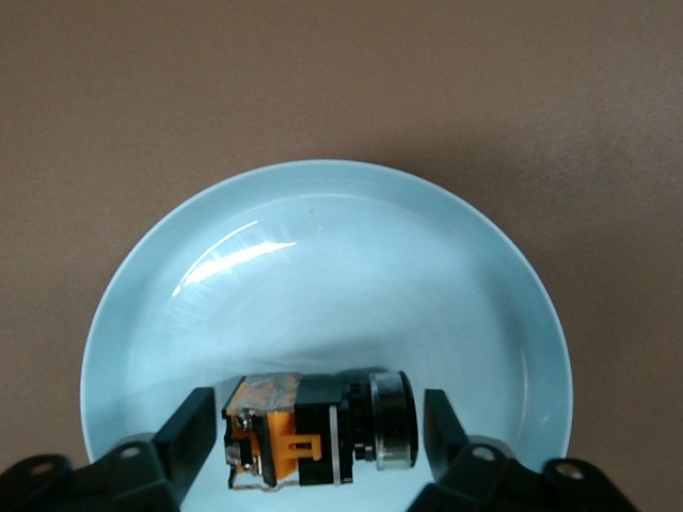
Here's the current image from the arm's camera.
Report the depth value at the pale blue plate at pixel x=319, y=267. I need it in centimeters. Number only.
16.4
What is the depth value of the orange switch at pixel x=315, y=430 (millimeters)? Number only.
138
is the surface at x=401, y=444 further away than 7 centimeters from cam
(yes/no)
yes
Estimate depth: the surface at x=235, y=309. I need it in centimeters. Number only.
16.6
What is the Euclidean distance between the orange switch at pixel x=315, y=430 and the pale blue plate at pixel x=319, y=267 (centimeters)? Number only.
6.0
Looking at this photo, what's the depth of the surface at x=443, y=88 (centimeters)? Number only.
16.3
